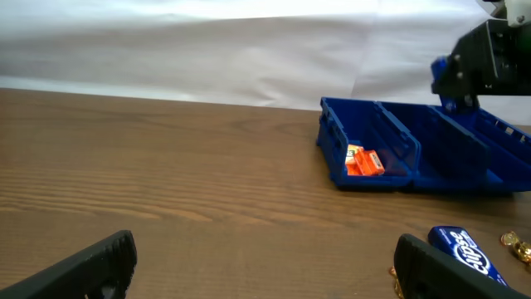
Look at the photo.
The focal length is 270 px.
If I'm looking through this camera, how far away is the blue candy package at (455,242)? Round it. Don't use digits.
Twenty-eight centimetres.
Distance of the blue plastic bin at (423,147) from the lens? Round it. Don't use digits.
Forty-eight centimetres.
